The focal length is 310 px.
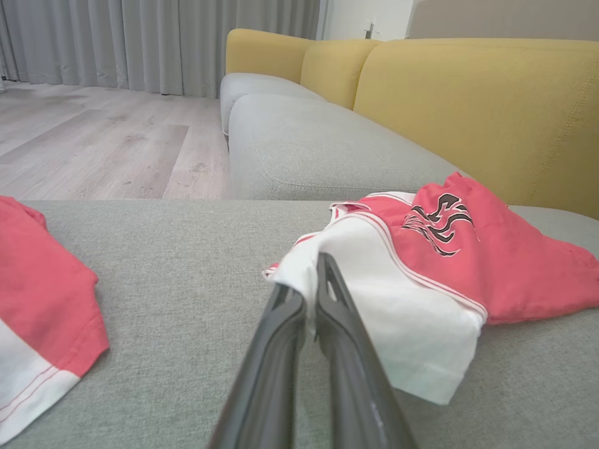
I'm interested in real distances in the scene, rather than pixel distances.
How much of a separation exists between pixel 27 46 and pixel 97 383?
3.991 meters

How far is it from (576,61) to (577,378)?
71.0 cm

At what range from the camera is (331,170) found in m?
0.608

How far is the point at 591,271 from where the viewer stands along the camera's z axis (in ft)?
0.953

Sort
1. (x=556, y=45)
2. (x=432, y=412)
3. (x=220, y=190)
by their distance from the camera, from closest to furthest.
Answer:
(x=432, y=412) → (x=556, y=45) → (x=220, y=190)

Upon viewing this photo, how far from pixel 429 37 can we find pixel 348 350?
1855mm

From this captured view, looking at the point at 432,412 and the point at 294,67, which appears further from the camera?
the point at 294,67

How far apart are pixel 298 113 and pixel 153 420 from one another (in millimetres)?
994

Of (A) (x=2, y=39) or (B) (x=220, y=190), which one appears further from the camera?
(A) (x=2, y=39)

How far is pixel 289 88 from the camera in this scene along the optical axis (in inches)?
69.80

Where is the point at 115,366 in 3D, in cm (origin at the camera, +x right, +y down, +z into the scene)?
(-9.9, 7.6, 16.0)

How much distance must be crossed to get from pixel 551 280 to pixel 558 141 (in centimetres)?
53.2

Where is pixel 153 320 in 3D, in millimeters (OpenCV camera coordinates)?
(-91, 60, 190)

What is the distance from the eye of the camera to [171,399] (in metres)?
0.149

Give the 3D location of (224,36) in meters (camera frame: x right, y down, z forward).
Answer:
(-0.753, -1.907, 3.150)

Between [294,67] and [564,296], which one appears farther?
[294,67]

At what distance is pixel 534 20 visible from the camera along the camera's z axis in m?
0.975

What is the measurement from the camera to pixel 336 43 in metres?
1.901

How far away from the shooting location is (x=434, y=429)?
0.491 ft

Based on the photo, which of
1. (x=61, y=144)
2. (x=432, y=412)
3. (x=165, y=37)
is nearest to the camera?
(x=432, y=412)

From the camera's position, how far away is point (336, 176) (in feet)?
1.958

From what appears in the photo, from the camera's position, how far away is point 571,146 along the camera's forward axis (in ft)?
2.012

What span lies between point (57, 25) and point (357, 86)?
3.034m
